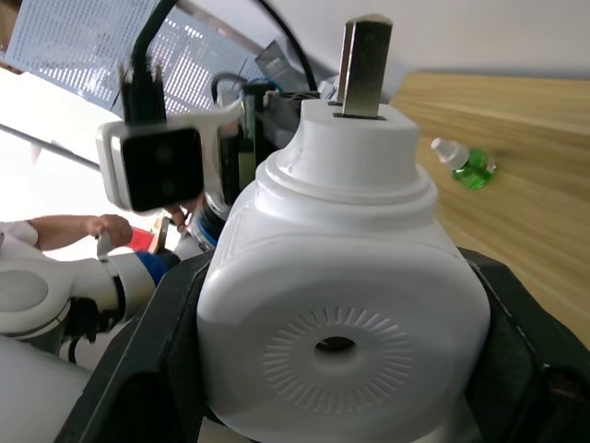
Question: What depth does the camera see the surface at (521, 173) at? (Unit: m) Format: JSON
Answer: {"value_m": 0.421}

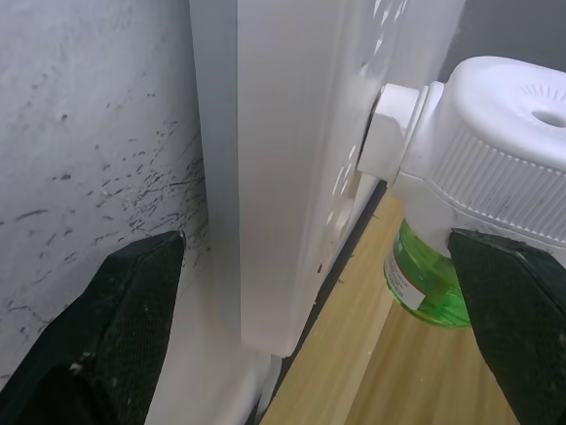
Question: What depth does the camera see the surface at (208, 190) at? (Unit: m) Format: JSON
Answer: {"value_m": 0.102}

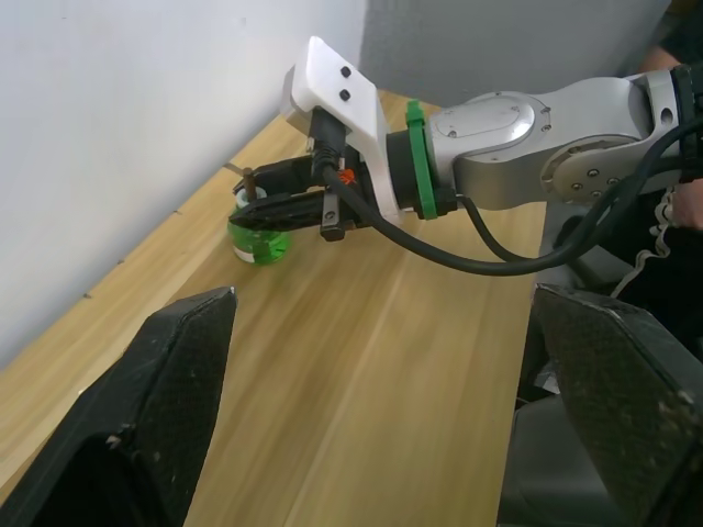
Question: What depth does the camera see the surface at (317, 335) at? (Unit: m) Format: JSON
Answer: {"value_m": 0.313}

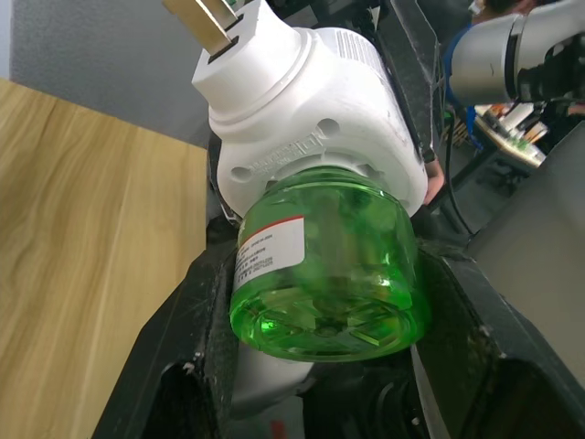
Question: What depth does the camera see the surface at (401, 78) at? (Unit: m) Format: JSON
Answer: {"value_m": 0.099}

